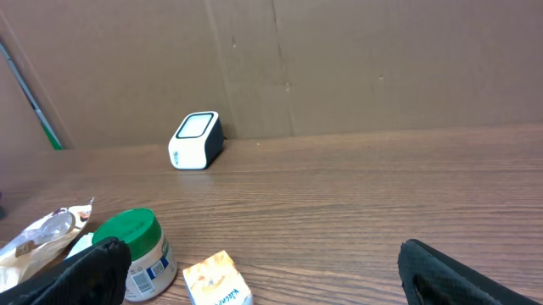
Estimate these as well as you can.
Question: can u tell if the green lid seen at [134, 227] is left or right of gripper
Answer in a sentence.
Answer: I'd say left.

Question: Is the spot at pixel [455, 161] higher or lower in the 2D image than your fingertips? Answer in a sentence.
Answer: The spot at pixel [455, 161] is higher in the 2D image.

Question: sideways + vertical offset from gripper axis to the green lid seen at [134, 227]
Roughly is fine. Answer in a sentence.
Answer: Shift 0.15 m left and 0.13 m down.

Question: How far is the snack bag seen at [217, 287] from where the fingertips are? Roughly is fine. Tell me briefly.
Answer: My estimate: 0.21 m.

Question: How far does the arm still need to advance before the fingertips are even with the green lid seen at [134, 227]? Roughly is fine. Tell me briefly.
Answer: 0.16 m forward.

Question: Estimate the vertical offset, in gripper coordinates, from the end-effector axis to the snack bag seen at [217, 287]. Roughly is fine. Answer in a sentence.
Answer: Move 0.17 m down.

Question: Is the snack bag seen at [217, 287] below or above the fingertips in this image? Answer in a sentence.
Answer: The snack bag seen at [217, 287] appears below the fingertips in the image.

